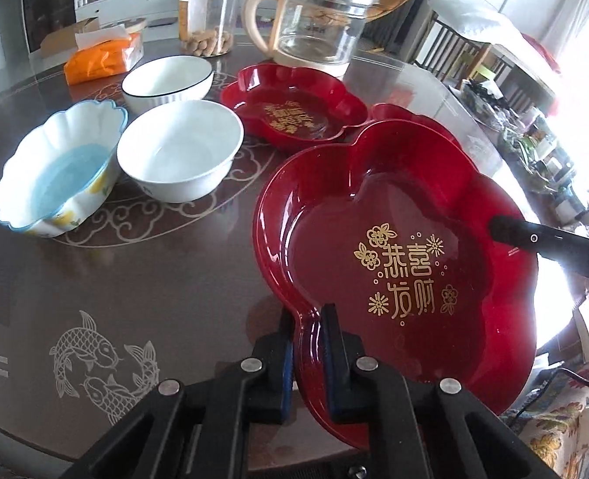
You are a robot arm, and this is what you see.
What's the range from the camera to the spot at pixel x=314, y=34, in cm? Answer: 35.4 centimeters
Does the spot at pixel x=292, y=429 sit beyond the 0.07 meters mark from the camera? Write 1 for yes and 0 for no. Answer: 1
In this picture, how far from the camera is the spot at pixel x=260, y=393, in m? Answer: 0.068 meters
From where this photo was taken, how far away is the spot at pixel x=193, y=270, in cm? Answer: 20.8 centimeters
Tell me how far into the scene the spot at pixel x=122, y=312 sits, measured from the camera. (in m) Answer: 0.178 meters
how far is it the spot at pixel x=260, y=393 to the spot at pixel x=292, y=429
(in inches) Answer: 5.3 inches
